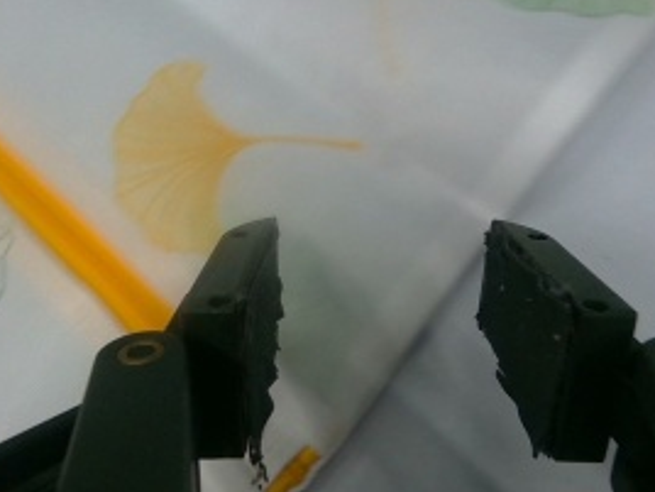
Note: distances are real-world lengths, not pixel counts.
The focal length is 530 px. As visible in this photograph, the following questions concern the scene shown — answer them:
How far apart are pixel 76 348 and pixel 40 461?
5.6 centimetres

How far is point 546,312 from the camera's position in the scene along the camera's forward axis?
0.076m

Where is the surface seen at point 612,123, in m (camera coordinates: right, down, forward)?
(0.077, -0.033, 0.142)

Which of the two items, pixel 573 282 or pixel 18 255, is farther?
pixel 18 255

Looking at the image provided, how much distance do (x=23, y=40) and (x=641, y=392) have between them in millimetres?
175

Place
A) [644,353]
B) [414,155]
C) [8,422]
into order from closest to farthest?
[644,353], [8,422], [414,155]

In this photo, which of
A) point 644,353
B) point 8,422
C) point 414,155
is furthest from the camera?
point 414,155

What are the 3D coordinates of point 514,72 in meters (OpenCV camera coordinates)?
(0.052, -0.049, 0.148)

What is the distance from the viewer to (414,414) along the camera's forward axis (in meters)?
0.121

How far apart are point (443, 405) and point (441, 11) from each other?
111mm

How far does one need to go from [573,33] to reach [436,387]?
10.8cm

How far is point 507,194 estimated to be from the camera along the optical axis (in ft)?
0.447

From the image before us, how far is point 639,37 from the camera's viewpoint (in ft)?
0.493

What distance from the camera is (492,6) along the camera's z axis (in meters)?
0.155

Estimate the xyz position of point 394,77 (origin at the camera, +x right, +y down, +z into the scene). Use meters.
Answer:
(0.019, -0.047, 0.148)

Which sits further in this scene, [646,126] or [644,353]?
[646,126]

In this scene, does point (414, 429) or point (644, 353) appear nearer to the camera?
point (644, 353)

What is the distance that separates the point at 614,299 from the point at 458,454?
6.1cm

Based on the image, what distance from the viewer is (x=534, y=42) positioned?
0.493ft

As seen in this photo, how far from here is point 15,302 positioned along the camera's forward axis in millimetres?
131

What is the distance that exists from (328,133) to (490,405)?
79mm

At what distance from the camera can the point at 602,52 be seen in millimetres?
149

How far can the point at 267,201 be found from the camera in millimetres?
137
